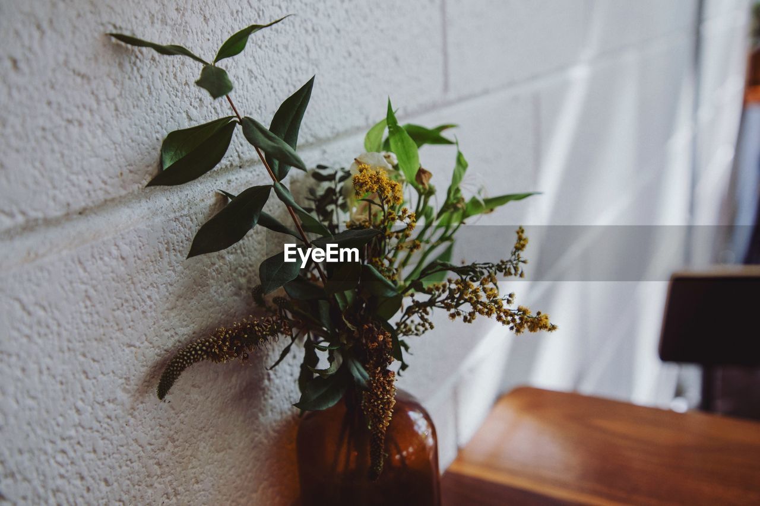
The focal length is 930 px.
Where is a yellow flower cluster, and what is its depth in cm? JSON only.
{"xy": [377, 392], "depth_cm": 63.9}
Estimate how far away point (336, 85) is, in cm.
80.8
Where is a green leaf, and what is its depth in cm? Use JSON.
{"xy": [289, 124], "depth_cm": 63.0}
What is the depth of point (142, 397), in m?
0.629
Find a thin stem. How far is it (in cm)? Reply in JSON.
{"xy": [274, 180], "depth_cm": 63.0}
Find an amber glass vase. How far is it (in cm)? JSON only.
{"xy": [351, 463], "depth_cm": 70.4}
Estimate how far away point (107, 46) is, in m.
0.582
